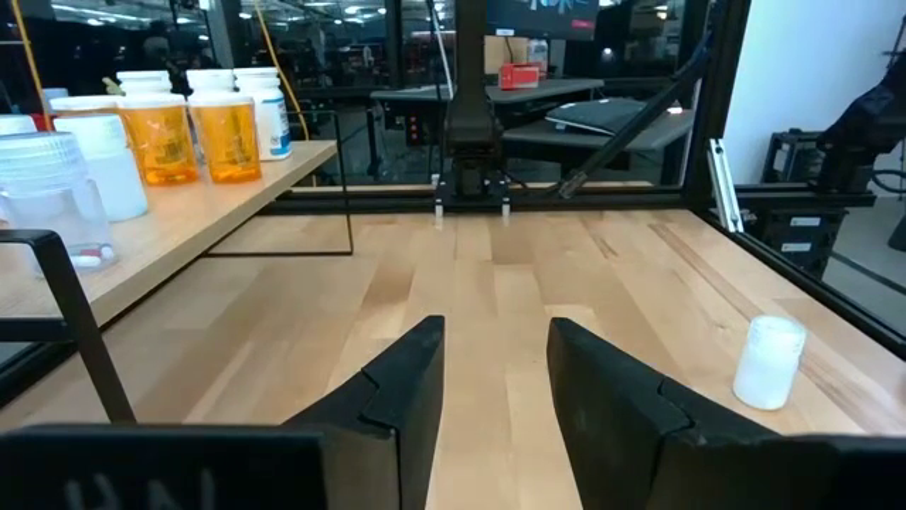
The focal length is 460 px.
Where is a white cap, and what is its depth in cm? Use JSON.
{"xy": [99, 132], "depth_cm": 26.6}
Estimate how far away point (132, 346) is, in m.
0.413
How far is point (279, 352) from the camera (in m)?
0.403
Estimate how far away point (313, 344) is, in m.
0.411
